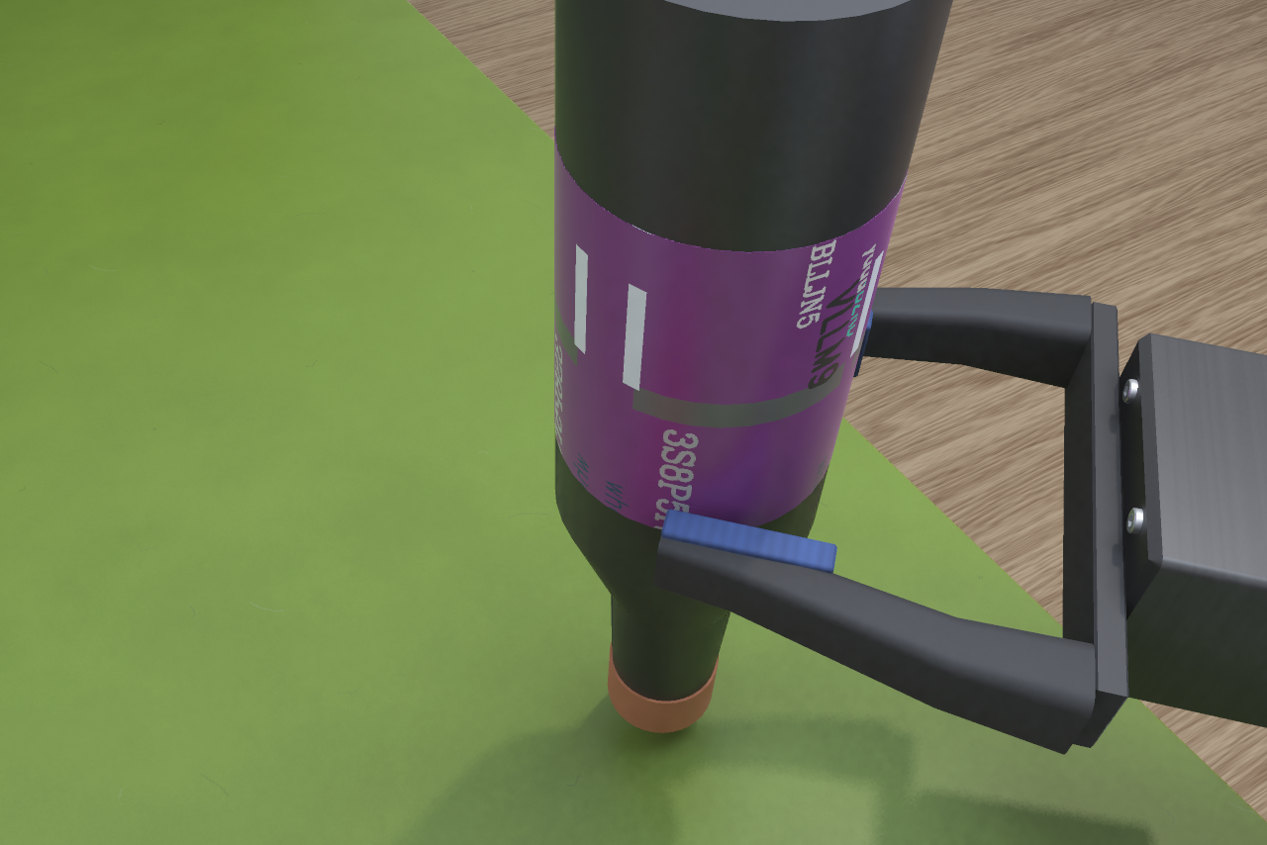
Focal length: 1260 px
Prompt: Check which of the bottle at (715, 281) and the surface at (827, 516) is farther from the camera.
Response: surface at (827, 516)

Prompt: Roughly how far is the bottle at (715, 281) from the surface at (1149, 791) in the actual scene in meters? Just the number.
Response: 0.235

Prompt: In the actual world, the surface at (197, 199) is how far from the surface at (567, 119) in meters? Just the number.
Response: 0.415

Prompt: What is the distance between the camera and the surface at (928, 8) in meters? Just the number.
Response: 0.173

Prompt: Distance of the surface at (170, 201) relative to the surface at (827, 516) in meters? Just the number.
Response: 0.333

